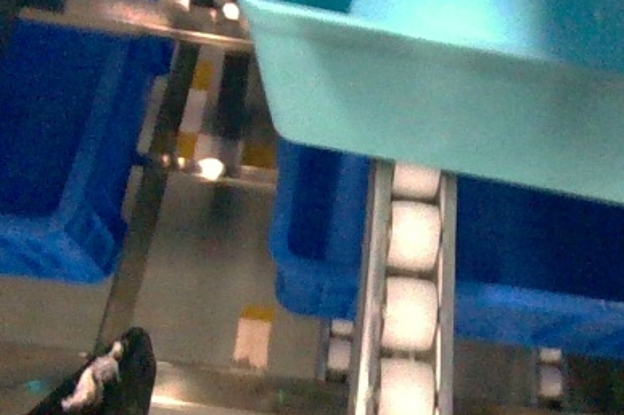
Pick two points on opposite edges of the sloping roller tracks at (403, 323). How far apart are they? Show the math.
Actual span ≈ 4.2 cm
Edge pixels: (355, 322), (452, 324)
Span in pixels = √((452 − 355)² + (324 − 322)²) = 97 px
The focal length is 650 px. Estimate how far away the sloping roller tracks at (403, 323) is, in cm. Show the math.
Distance = focal length × actual span / span in pixels = 650 × 4.2 / 97 = 28.1 cm
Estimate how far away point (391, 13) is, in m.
0.330
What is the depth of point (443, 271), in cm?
28.7
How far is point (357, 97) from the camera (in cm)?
23.5
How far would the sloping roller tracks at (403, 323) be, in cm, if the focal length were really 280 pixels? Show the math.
Distance = focal length × actual span / span in pixels = 280 × 4.2 / 97 = 12.1 cm
